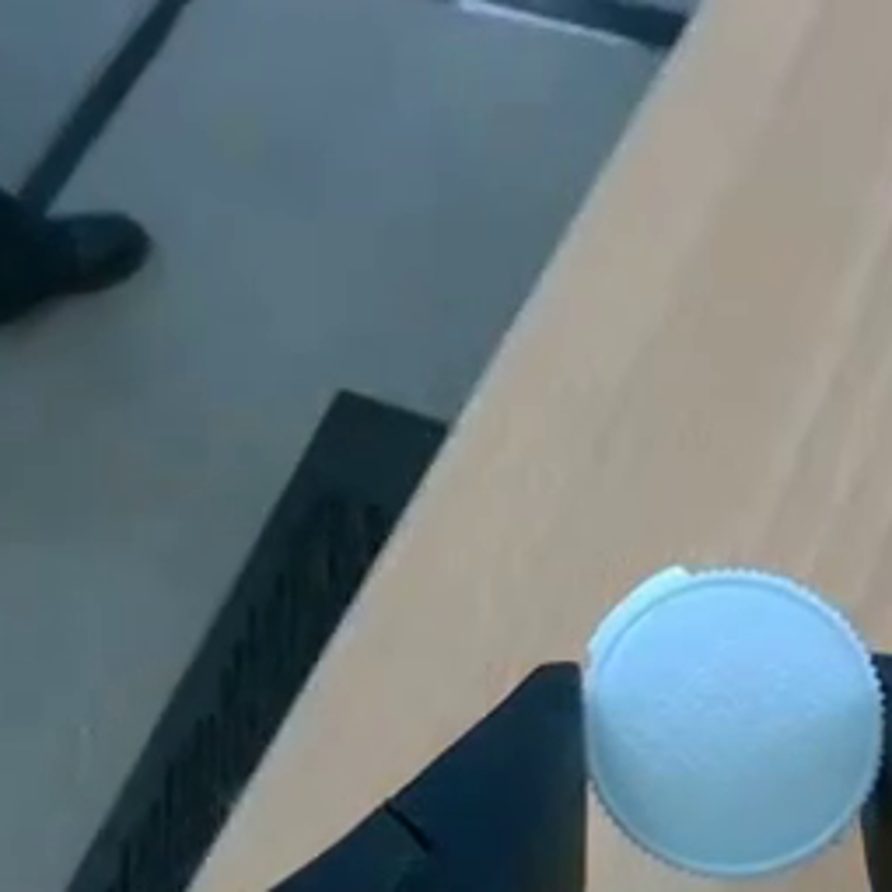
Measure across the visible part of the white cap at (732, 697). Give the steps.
Real size ≈ 2.6 cm
Edge pixels: (732, 571), (732, 876)
Size in the image = 876 − 571 = 305 px
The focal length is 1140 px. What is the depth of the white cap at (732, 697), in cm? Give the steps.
Depth = focal length × real size ÷ size in the image = 1140 × 2.6 ÷ 305 = 9.7 cm
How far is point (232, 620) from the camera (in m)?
0.72
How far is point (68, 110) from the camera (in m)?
1.73
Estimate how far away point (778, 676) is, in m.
0.10
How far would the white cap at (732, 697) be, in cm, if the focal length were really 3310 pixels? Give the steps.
Depth = focal length × real size ÷ size in the image = 3310 × 2.6 ÷ 305 = 28.2 cm
